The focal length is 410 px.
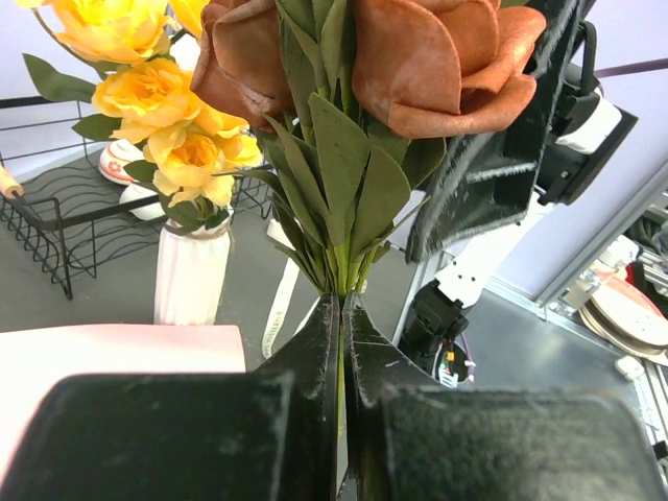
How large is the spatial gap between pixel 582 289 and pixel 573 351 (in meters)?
0.146

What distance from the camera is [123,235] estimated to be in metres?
0.691

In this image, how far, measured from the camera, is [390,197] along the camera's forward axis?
0.393 feet

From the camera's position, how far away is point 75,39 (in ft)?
0.724

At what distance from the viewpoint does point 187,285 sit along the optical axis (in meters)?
0.486

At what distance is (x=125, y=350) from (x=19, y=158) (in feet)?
1.371

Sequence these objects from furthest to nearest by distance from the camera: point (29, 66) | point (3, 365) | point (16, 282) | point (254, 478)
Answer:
point (16, 282)
point (3, 365)
point (29, 66)
point (254, 478)

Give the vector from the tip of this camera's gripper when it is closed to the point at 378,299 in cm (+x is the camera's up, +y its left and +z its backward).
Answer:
(-7.3, -7.4, -63.8)

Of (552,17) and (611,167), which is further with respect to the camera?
(611,167)

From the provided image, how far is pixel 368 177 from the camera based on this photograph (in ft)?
0.391

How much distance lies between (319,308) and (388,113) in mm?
59

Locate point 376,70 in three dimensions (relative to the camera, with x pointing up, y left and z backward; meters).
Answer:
(0.047, -0.010, -0.105)

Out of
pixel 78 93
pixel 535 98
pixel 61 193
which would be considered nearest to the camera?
pixel 535 98

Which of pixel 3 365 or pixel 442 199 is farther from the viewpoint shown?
pixel 3 365

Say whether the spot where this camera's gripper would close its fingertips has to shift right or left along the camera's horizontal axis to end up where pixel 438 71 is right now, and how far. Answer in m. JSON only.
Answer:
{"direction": "right", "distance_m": 0.023}

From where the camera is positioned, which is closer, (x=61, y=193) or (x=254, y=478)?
(x=254, y=478)

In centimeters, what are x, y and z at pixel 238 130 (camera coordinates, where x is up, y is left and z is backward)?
(8.5, 7.1, -28.8)

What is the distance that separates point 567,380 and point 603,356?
0.160 metres

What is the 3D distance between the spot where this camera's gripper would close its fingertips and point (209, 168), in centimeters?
18.1

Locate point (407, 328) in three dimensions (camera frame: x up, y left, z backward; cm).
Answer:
(-13.4, -11.9, -71.0)

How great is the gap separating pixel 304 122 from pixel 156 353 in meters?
0.520

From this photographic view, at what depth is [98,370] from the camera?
1.695ft

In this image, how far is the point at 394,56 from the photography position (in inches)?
4.01

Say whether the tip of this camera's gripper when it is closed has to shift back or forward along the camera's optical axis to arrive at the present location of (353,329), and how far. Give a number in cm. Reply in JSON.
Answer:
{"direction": "back", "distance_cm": 4.5}

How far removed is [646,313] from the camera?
3.084ft

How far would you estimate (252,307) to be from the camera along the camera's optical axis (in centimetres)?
67.4
